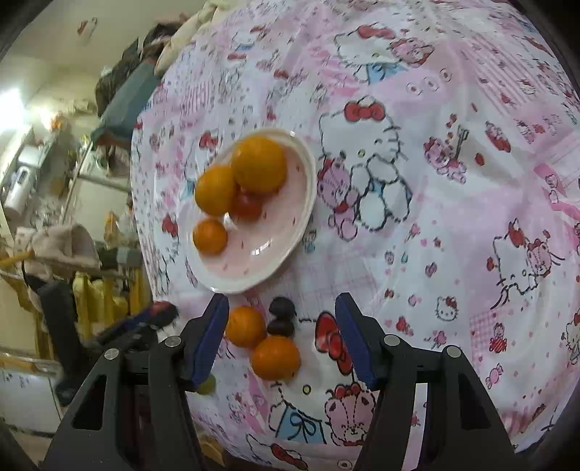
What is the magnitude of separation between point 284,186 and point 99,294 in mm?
1884

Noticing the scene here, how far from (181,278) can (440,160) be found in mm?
344

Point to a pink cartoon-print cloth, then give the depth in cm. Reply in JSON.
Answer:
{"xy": [453, 203], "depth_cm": 13.1}

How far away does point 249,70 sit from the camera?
31.1cm

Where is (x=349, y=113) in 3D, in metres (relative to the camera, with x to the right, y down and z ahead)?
(0.068, -0.129, 0.191)

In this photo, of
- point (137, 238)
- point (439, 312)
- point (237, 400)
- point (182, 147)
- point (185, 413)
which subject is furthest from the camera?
point (137, 238)

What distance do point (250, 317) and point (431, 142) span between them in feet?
0.763

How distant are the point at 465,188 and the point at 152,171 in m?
0.566

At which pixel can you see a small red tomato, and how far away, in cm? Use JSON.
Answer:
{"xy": [247, 207], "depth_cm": 24.2}

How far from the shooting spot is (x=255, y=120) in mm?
283

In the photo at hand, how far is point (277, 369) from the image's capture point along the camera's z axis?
16.4 cm

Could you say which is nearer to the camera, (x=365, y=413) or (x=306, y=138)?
(x=365, y=413)

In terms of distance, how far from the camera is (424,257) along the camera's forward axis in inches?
5.30

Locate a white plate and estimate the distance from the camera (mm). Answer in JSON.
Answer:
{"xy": [301, 232], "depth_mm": 181}

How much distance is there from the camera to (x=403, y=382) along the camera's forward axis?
5.2 cm

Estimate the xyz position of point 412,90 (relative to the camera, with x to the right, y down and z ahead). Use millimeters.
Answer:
(126, -145, 151)

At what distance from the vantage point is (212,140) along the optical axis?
33.6cm

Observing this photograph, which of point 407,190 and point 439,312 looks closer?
point 439,312

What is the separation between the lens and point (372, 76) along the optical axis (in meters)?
0.179

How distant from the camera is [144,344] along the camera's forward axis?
16.2 cm
